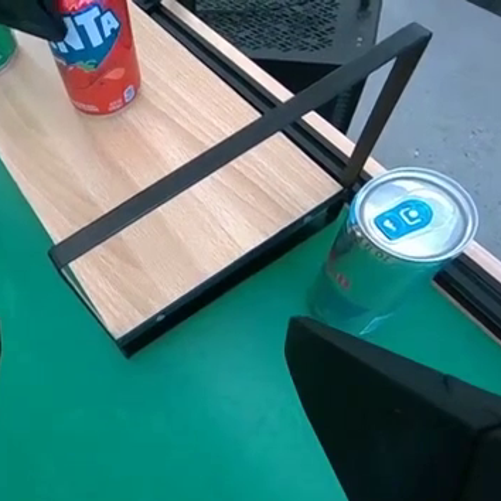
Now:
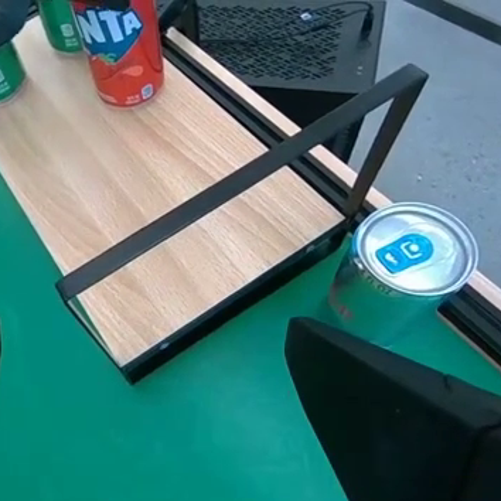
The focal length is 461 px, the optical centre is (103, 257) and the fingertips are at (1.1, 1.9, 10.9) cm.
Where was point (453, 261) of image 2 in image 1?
[452, 226]
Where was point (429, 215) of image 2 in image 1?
[429, 181]
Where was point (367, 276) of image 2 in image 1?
[365, 243]
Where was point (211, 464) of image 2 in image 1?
[207, 436]
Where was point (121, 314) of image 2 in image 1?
[115, 287]
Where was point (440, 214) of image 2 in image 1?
[440, 179]
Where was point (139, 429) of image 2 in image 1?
[135, 401]
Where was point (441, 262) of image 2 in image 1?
[440, 228]
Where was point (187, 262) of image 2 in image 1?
[182, 233]
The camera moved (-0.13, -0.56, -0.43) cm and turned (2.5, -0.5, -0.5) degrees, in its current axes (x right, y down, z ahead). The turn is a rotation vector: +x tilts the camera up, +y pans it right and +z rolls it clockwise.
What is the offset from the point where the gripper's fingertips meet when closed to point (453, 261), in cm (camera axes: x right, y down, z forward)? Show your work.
In image 1: (452, 226)
Lens distortion: small
With the camera's turn undone = (452, 226) rotated by (-2.5, 0.5, 0.5) degrees = (458, 249)
Disparity in y = 249 − 261 = -12 px
Pixels from centre = 249 − 257 = -8 px
Depth = (focal length × move down − pixels from centre × move ahead) / disparity = (461 × (-0.56) − (-8) × (-0.43)) / (-12) = (-258.16 − 3.44) / (-12) = -261.6 / (-12) = 21.8 cm
Right of the camera ≈ 16.8 cm
Down from the camera ≈ 0.2 cm
Offset = (right, down, depth) − fingertips = (16.8, 0.2, 21.8) − (1.1, 1.9, 10.9) = (15.7, -1.7, 10.9) cm
Between the fingers? no
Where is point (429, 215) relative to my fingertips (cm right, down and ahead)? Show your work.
In image 1: (429, 181)
Lens distortion: small, but the parallax is too slight for a reliable depth
Depth ≈ 23.0 cm
Right of the camera ≈ 16.5 cm
Down from the camera ≈ -2.1 cm
Offset = (right, down, depth) − fingertips = (16.5, -2.1, 23.0) − (1.1, 1.9, 10.9) = (15.4, -4.0, 12.1) cm
Between the fingers? no
